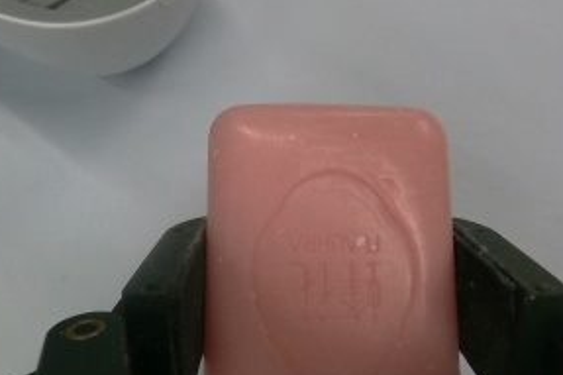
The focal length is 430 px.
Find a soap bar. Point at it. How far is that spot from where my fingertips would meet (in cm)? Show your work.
Where the fingertips would meet: pixel (325, 252), depth ≈ 11.2 cm
Soap bar: pixel (334, 372), depth ≈ 7.9 cm
Forward = object depth - fingertip depth = 7.9 - 11.2 = -3.3 cm
Right of the fingertips ≈ -0.1 cm
Down from the fingertips ≈ 2.0 cm
Total distance = √(forward² + right² + down²) = √((-3.3)² + (-0.1)² + 2.0²) = 3.9 cm
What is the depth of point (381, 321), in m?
0.080
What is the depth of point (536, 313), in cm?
6.7
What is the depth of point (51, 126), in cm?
16.9
